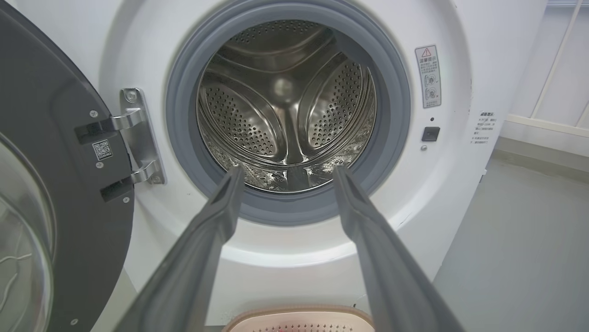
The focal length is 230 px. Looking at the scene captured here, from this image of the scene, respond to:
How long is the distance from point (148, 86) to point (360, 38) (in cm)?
27.6

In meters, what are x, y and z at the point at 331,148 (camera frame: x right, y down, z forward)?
(0.130, -0.036, 0.770)

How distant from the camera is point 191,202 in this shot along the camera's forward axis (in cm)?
37.6

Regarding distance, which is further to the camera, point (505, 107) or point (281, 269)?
point (281, 269)

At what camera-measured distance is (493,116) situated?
0.309 metres

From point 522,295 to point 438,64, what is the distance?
0.735 meters

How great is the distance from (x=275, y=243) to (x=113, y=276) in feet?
0.808

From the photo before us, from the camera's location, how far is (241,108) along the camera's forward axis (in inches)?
27.95

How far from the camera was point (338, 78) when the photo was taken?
0.684 metres

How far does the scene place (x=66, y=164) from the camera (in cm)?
22.9

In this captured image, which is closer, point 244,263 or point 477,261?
point 244,263

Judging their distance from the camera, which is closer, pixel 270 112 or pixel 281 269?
pixel 281 269

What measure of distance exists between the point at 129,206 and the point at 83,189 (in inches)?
2.45

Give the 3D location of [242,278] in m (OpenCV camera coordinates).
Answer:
(-0.096, 0.231, 0.438)

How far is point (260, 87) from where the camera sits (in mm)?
669

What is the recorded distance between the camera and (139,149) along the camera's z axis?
0.325 metres

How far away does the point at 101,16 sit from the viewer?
239 millimetres

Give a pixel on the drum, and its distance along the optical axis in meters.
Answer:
[285,106], 0.704 meters
